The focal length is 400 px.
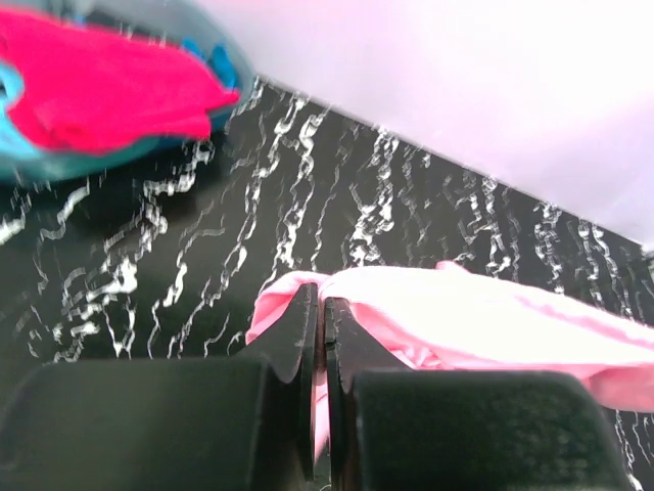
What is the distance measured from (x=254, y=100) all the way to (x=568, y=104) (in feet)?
1.590

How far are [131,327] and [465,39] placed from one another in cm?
56.2

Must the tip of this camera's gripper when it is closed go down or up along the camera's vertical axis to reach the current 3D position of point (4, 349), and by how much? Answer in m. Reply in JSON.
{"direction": "down", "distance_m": 0.071}

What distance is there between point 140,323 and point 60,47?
31.3 cm

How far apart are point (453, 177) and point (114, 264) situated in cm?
55.2

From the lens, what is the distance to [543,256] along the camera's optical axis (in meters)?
0.688

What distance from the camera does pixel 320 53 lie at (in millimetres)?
609

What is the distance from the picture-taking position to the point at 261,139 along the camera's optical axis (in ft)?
1.946

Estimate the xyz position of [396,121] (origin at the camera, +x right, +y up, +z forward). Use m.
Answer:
(0.118, 0.220, 0.684)

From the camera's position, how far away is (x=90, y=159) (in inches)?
16.91

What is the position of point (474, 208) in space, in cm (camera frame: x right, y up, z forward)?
(25.2, 7.1, 68.6)

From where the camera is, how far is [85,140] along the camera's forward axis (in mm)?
387

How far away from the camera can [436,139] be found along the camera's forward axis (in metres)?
0.701

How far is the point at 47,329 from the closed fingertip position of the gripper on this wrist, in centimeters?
35.4

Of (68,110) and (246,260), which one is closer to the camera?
(68,110)

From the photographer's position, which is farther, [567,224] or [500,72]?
[567,224]

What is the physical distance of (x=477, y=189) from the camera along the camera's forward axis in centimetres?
71.6

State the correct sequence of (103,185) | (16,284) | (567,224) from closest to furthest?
(16,284)
(103,185)
(567,224)

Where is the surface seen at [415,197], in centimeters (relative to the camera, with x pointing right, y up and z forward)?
(14.1, 8.3, 64.7)

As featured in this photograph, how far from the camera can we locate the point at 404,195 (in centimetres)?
63.9

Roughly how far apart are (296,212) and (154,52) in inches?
10.86

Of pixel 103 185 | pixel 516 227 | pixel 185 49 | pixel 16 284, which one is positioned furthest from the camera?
pixel 516 227

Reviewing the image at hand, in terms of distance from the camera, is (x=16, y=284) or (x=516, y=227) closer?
(x=16, y=284)

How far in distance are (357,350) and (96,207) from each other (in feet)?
1.505

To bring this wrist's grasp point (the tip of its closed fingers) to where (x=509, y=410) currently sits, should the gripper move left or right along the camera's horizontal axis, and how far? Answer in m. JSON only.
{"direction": "right", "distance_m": 0.017}

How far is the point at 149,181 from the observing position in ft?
1.617

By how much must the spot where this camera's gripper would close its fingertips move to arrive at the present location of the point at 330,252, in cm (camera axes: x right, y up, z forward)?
(0.5, 1.5, 38.5)
